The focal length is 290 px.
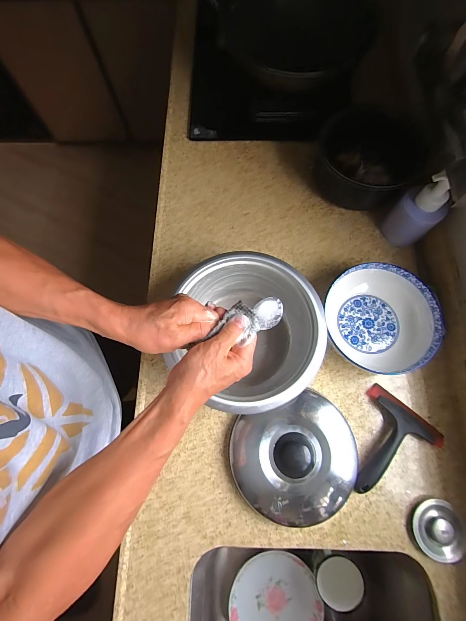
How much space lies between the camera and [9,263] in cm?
29.4

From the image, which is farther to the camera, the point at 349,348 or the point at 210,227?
the point at 210,227

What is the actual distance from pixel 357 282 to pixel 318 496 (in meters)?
0.38

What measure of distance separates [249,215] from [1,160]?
1837mm

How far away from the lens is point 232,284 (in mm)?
558

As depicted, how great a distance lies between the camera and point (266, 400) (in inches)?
16.52

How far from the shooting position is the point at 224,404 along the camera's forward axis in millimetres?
417

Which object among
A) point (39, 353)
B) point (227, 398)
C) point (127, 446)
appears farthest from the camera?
point (227, 398)

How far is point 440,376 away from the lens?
53.8 cm

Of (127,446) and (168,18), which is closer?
(127,446)

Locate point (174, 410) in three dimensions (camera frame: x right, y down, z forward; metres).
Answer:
(-0.063, 0.107, 0.307)

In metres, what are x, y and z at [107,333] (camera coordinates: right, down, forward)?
(-0.142, 0.026, 0.325)

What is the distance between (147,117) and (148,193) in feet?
1.21

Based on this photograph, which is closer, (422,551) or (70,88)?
(422,551)

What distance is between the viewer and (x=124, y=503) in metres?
0.28

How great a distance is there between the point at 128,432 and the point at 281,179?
0.61m

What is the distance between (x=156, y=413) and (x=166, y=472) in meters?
0.25

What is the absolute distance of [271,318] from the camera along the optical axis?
371mm

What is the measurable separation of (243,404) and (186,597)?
321mm

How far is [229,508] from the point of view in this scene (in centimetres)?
47.9

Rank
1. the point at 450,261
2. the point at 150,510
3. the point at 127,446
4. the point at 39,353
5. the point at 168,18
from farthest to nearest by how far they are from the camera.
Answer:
the point at 168,18 > the point at 450,261 > the point at 150,510 > the point at 39,353 > the point at 127,446

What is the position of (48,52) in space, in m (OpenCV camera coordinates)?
(-0.781, -1.094, 1.208)

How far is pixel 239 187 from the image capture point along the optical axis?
0.66 metres
